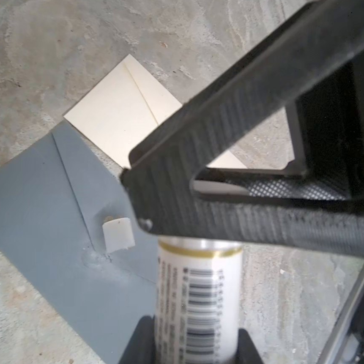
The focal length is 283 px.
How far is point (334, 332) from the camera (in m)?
0.369
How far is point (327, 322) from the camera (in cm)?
36.7
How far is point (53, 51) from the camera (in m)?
0.294
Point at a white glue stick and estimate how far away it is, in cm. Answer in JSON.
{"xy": [197, 296], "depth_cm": 7.7}
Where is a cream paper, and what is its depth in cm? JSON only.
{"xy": [119, 110], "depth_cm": 30.6}
